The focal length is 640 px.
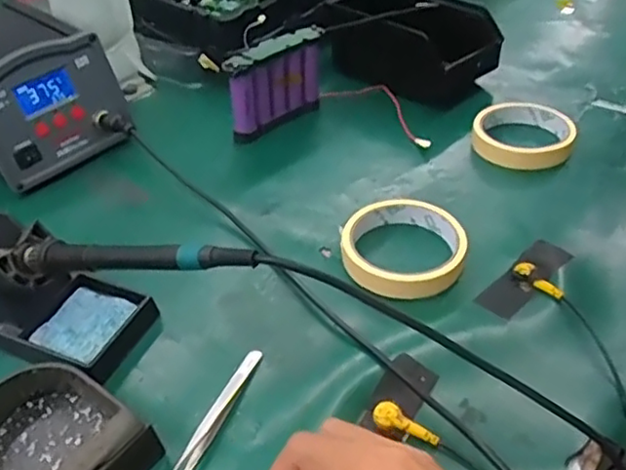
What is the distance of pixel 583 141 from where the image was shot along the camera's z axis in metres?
0.598

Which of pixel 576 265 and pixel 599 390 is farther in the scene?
pixel 576 265

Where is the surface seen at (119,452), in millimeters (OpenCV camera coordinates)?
(-105, 118, 346)

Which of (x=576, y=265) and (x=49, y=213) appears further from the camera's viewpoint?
(x=49, y=213)

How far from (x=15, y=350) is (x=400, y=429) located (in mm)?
260

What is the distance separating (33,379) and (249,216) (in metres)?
0.206

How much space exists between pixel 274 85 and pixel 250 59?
0.047 metres

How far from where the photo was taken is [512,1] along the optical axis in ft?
2.855

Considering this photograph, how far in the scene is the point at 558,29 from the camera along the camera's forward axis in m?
0.803

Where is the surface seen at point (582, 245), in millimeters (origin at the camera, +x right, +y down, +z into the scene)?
(206, 8, 488)

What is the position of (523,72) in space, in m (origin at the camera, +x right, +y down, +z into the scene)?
(0.235, -0.182, 0.717)

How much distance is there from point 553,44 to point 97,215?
563 mm

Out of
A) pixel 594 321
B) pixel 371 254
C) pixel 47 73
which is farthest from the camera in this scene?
pixel 47 73

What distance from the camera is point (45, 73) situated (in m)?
0.560

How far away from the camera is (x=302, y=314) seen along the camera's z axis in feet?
1.475

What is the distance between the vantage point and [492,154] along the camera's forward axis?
574 mm

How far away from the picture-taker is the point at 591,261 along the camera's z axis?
47.1 cm

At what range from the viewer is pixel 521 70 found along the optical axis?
721 millimetres

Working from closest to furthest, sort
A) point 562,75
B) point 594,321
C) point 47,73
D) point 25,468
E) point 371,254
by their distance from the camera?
point 25,468 → point 594,321 → point 371,254 → point 47,73 → point 562,75

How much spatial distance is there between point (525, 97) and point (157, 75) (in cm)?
40.6

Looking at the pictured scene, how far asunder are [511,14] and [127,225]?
56.1cm

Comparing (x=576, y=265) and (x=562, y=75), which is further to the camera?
(x=562, y=75)

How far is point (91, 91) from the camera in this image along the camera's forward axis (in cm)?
58.7
